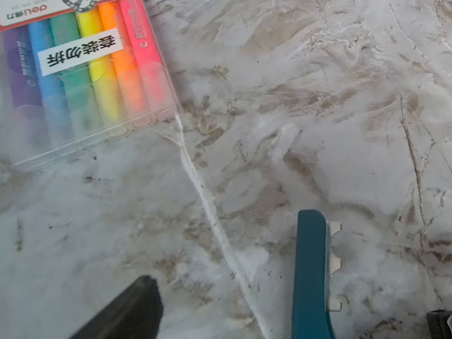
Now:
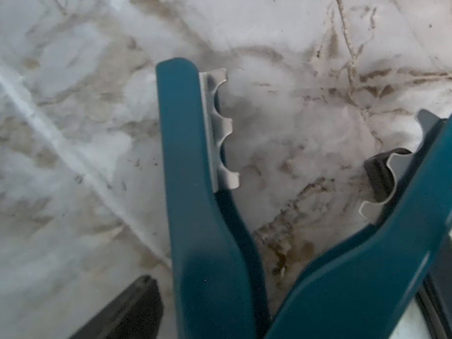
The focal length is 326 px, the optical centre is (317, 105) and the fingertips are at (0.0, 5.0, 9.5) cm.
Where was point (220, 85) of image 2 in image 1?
[335, 232]
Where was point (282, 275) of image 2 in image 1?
out of view
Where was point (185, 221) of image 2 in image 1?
[303, 328]
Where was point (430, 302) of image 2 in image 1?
out of view
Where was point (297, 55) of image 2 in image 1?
[385, 216]
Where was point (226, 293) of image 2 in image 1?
out of view
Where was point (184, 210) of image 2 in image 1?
[303, 320]
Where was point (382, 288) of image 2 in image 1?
out of view
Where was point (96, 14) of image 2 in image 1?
[262, 164]
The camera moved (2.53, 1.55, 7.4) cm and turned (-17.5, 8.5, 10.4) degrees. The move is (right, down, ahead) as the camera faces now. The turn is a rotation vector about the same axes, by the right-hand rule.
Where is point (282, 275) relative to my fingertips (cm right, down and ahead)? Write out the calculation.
Same point in image 1: out of view, so can't triangulate
Depth by eye: about 12.9 cm
Right of the camera: about -1.4 cm
Down from the camera: about 6.3 cm
Offset = (right, down, depth) - fingertips = (-1.4, 6.3, 12.9) - (0.0, 5.0, 9.5) = (-1.4, 1.3, 3.4) cm
Between the fingers? no
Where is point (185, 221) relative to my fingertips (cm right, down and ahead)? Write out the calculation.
Same point in image 1: (303, 328)
Lens distortion: small
With the camera's turn undone = (303, 328) rotated by (17.5, -8.5, -10.4) degrees = (286, 208)
Shift in x = 286 - 185 = 101 px
Pixels from centre = 286 - 317 = -31 px
Depth = (focal length * move right - pixels from centre * move ahead) / shift = (326 * 2.53 - (-31) * 7.4) / 101 = (824.78 - (-229.4)) / 101 = 1054.18 / 101 = 10.4 cm
Right of the camera: about -4.2 cm
Down from the camera: about 3.4 cm
Offset = (right, down, depth) - fingertips = (-4.2, 3.4, 10.4) - (0.0, 5.0, 9.5) = (-4.2, -1.6, 0.9) cm
Between the fingers? no
